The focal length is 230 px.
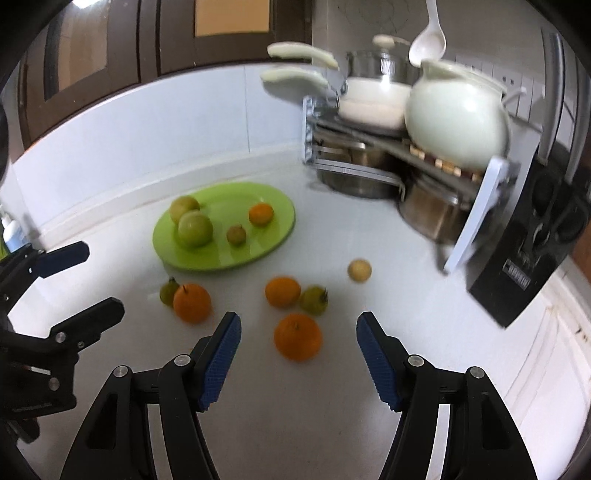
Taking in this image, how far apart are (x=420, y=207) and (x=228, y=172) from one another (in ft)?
1.26

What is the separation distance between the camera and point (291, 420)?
15.0 cm

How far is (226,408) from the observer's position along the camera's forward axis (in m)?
0.15

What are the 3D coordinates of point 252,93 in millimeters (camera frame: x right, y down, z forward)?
(-96, -329, 376)

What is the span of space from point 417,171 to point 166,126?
46.3 cm

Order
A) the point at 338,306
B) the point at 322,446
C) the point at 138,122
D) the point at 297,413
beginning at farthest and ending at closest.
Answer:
the point at 138,122 → the point at 338,306 → the point at 297,413 → the point at 322,446

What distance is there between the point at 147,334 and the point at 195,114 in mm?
398

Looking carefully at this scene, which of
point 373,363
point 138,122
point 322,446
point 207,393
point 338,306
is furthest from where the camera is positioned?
point 138,122

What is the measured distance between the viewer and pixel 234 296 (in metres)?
0.24

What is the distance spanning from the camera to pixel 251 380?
6.92 inches

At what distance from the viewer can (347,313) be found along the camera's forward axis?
0.757ft

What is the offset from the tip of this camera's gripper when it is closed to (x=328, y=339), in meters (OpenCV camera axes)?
(0.027, 0.047, 0.079)

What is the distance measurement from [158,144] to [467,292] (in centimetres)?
59.0

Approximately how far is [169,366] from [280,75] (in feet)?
1.52

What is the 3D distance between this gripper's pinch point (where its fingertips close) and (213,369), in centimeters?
6.5

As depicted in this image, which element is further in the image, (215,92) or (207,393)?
(215,92)

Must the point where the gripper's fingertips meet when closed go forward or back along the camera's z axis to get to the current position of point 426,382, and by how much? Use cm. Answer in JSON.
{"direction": "back", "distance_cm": 7.1}

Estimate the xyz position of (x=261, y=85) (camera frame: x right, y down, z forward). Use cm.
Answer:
(-7.8, -34.6, 37.1)

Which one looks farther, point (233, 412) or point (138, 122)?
point (138, 122)

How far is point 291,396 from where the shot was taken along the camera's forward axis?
0.546ft

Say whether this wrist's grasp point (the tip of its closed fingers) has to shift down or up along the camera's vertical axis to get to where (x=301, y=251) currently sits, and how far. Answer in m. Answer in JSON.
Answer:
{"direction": "up", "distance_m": 0.039}

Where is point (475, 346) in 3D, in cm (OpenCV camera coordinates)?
(20.4, 10.7, 18.7)

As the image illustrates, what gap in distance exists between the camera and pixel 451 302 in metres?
0.24

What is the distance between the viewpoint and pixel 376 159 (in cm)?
34.4

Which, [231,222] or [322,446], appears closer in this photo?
[322,446]

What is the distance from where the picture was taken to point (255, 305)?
0.24 m

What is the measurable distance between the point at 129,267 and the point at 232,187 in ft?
0.77
